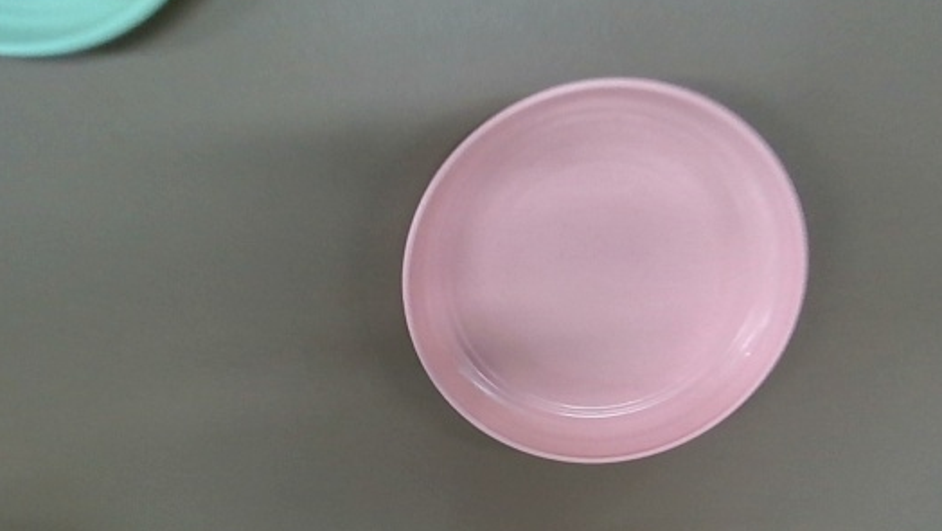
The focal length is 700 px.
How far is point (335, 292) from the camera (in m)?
0.36
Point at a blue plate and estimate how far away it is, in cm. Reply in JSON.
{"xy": [71, 13], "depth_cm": 28.8}
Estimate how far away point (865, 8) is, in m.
0.32
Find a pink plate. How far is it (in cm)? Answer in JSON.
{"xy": [606, 256], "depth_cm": 35.8}
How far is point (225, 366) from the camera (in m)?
0.38
